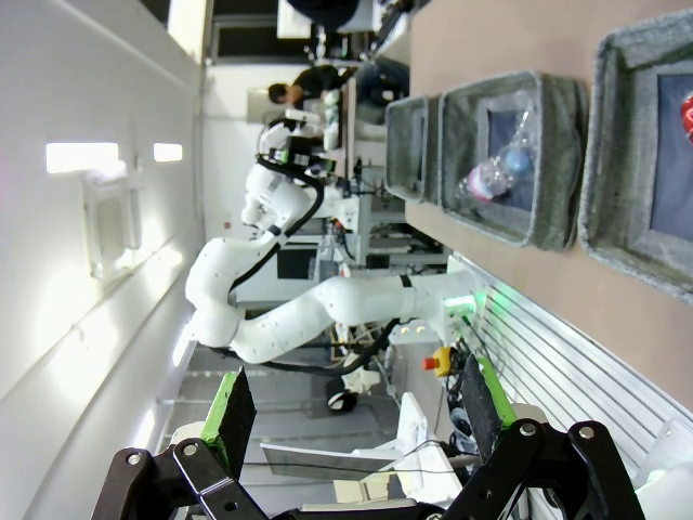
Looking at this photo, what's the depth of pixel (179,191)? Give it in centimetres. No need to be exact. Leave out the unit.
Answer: 468
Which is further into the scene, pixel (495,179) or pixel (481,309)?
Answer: pixel (481,309)
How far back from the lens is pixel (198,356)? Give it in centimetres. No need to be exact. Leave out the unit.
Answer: 457
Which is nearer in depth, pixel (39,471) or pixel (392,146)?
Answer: pixel (392,146)
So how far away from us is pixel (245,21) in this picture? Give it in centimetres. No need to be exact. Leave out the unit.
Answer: 530
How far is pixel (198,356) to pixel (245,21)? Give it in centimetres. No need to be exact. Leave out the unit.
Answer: 508
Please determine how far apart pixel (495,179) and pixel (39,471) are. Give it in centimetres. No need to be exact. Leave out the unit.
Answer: 229
